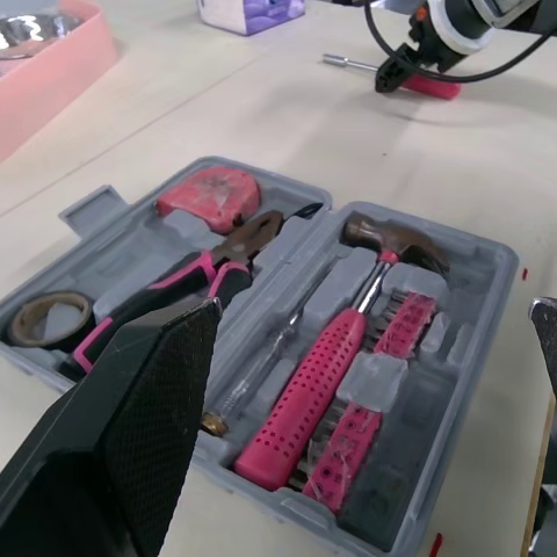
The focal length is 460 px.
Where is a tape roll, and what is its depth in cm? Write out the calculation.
Position in the image: (21, 331)
Opposite edges: (14, 315), (94, 324)
Size in the image = √((94 − 14)² + (324 − 315)²) = 81 px
Physical size ≈ 4.3 cm
Distance = focal length × physical size / size in the image = 460 × 4.3 / 81 = 24.4 cm
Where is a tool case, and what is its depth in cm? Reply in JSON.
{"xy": [420, 391], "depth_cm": 22.6}
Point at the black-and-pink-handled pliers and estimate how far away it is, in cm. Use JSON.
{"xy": [219, 269], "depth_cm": 26.6}
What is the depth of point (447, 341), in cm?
24.4
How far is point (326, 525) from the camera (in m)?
0.171
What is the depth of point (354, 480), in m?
0.193
